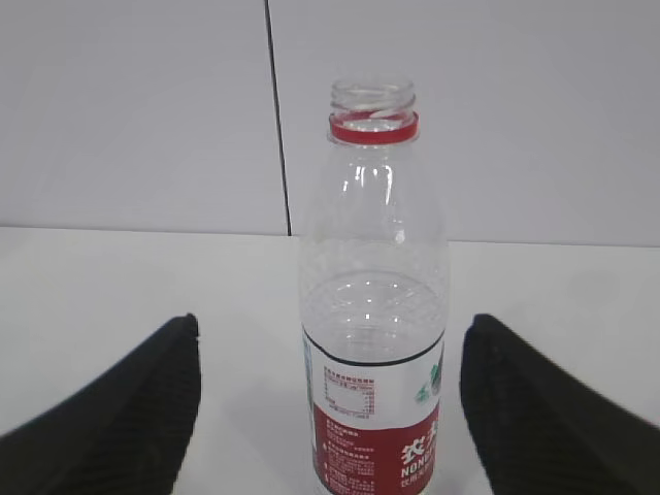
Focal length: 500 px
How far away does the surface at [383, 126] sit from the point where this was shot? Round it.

7 in.

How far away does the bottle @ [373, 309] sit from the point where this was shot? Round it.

8 in.

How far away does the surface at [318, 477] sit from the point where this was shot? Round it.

10 in.

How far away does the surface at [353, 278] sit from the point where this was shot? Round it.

7 in.

